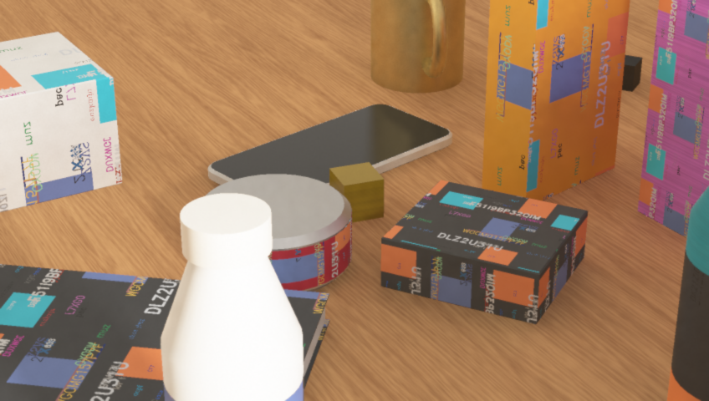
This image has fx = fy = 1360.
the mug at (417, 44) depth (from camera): 94.3 cm
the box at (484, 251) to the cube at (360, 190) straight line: 11.1 cm
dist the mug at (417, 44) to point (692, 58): 26.0 cm
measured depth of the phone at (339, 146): 85.7 cm
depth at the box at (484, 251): 68.8 cm
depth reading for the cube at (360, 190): 77.4 cm
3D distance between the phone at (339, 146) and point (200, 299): 41.8 cm
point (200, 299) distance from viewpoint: 44.6 cm
